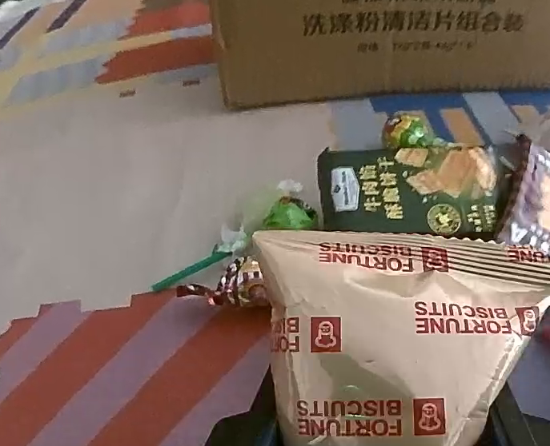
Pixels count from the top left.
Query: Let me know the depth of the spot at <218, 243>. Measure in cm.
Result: approximately 23.1cm
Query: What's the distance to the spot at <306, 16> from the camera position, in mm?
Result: approximately 262mm
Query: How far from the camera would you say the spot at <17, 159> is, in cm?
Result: approximately 31.8cm
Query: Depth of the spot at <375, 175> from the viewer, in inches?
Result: approximately 8.1in
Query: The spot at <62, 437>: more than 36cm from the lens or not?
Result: no
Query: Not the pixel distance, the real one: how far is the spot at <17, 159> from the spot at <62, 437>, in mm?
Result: approximately 218mm
